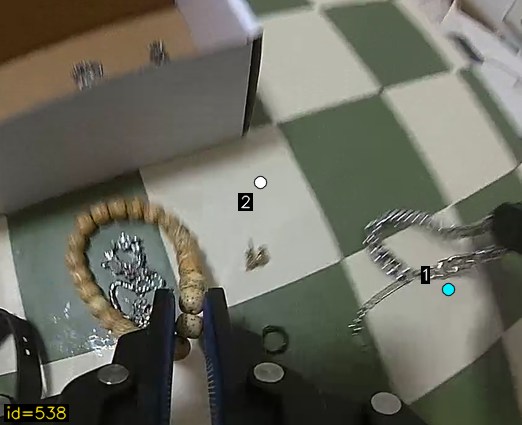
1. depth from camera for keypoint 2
Approximately 184 mm
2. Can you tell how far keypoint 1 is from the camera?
Approximately 177 mm
